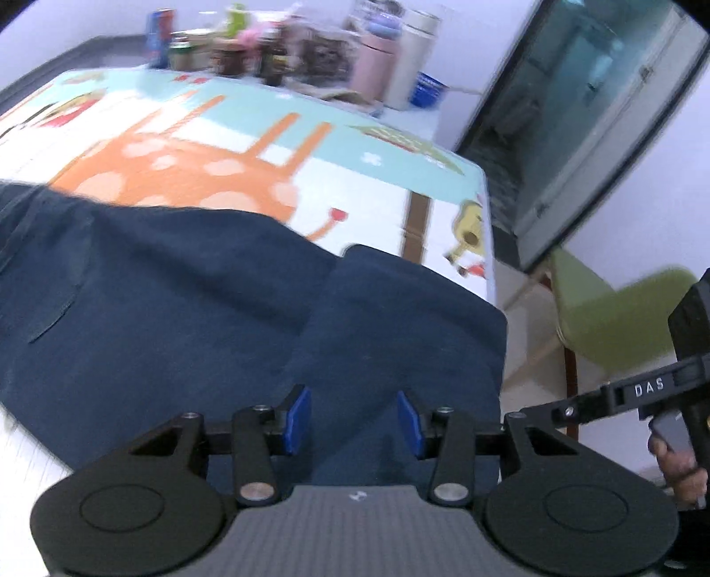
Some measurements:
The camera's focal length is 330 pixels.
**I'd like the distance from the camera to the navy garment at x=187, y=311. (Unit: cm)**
approximately 23.1 cm

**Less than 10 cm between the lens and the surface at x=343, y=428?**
no

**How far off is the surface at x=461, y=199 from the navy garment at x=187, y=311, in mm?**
approximately 399 mm

